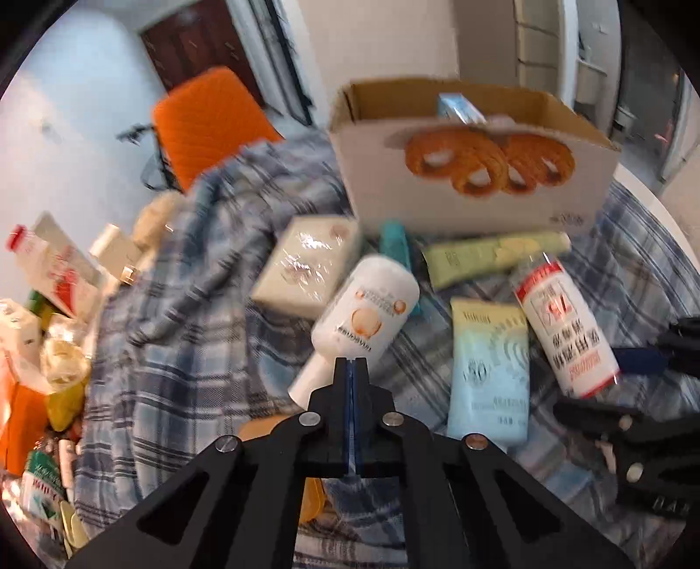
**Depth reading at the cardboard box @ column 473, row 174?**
14.9 cm

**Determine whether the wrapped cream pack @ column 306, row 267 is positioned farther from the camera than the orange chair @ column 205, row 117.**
no

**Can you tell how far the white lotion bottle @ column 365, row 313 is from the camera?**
12.8 cm

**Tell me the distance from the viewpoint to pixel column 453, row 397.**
12.1 cm

